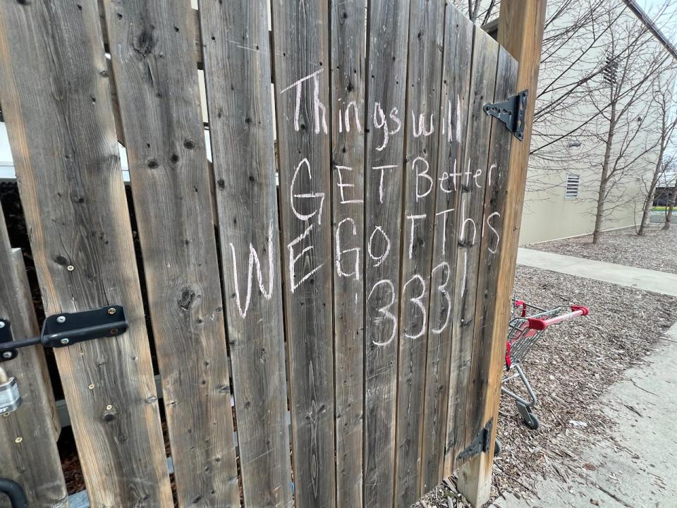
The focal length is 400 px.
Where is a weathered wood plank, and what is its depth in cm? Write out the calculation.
Position in the image: (446, 245)
Opposite edges: (431, 488), (460, 12)
Span in pixels = √((460 - 431)² + (488 - 12)²) = 477 px
True span ≈ 175.0 cm
Depth = focal length × true span / span in pixels = 400 × 175.0 / 477 = 146.8 cm
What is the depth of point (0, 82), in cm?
86.1
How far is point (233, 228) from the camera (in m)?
1.07
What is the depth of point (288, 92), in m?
1.09
